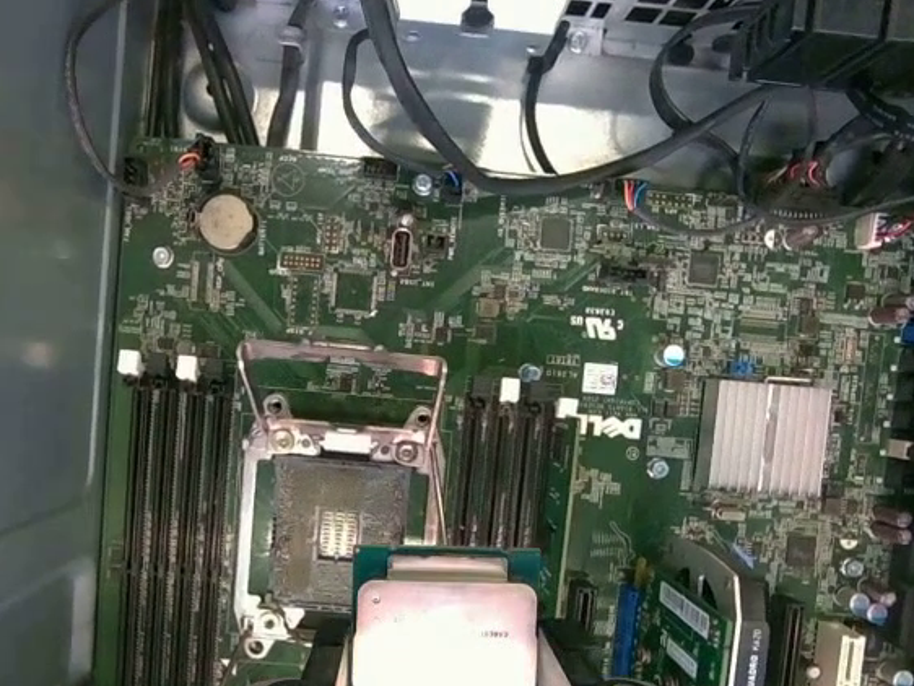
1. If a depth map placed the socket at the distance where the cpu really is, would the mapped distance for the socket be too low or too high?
Too low.
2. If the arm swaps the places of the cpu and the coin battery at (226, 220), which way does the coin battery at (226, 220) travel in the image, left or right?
Right.
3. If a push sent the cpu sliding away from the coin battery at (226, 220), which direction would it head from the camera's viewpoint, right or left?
Right.
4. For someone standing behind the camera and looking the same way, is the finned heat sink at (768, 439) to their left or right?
Right.
